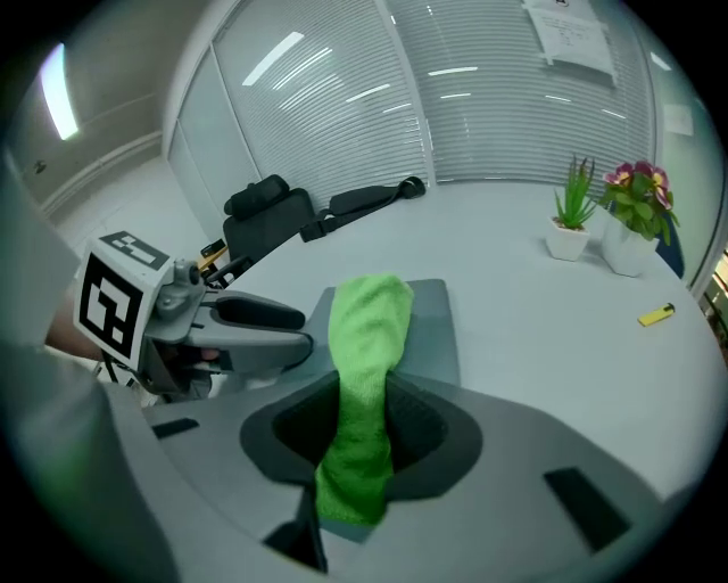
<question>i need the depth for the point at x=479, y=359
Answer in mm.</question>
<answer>Measured from the camera, the point at x=479, y=359 is 113 mm away.</answer>
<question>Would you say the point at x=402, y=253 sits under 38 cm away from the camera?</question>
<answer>yes</answer>
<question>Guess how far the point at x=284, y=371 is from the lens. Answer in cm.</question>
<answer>The z-distance from the camera to the point at x=284, y=371 is 14.2 cm.</answer>
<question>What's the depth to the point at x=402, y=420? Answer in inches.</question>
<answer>In this image, the depth of the point at x=402, y=420 is roughly 3.1 in.</answer>
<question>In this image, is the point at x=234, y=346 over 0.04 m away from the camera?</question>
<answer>yes</answer>
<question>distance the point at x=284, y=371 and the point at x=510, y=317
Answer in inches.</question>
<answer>The direct distance between the point at x=284, y=371 and the point at x=510, y=317 works out to 8.5 in.</answer>
